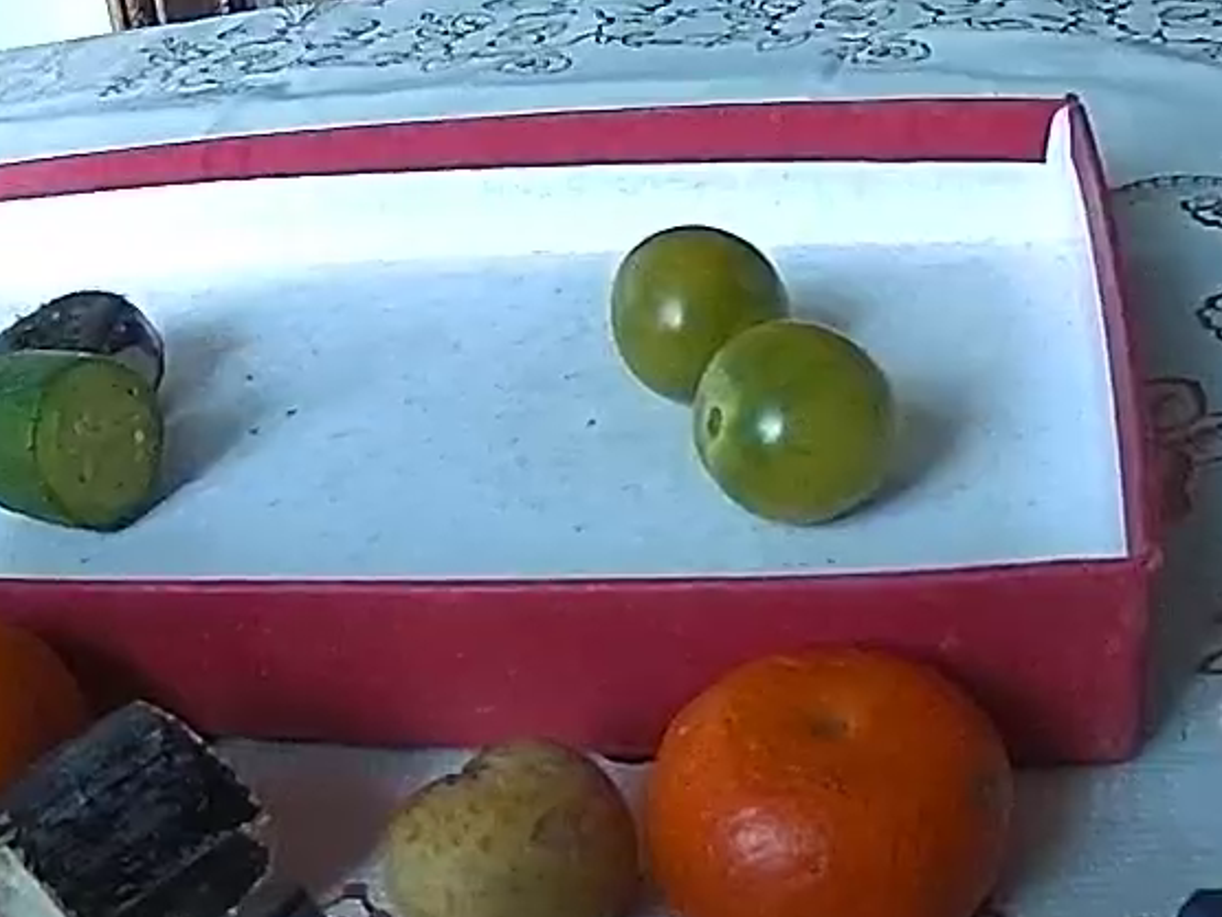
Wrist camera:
Suppose a toss meant for the green tomato at (x=792, y=416) hit the green chunk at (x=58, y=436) instead. Did it go wide to the left or right of the target, as seen by the camera?
left
Dragging the mouse pointer from the green chunk to the green tomato at (x=792, y=416) in this image, which way would it move, right or left?
right
If the image were flipped top to bottom before planning, on which side, right or left, would the tray at (x=425, y=524) appear?
left
Is the tray at (x=425, y=524) closest to the left or right edge of the photo?
left
